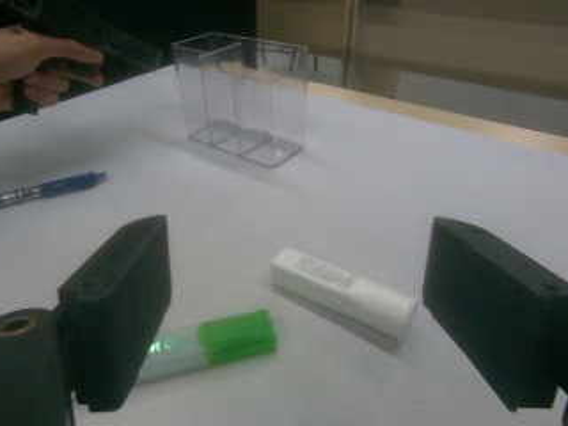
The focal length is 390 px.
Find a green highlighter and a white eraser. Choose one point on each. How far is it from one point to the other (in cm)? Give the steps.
Green highlighter: at (229, 339), depth ≈ 20.8 cm
White eraser: at (362, 300), depth ≈ 21.7 cm
Offset in the image plane ≈ 7.7 cm
Depth offset = 21.7 − 20.8 = 0.9 cm
Distance = √(offset in the image plane² + depth offset²) = √(7.7² + 0.9²) = 7.8 cm
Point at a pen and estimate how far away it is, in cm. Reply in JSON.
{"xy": [54, 189], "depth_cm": 35.1}
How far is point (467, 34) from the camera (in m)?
1.45
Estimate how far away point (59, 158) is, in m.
0.41
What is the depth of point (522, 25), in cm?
134.3
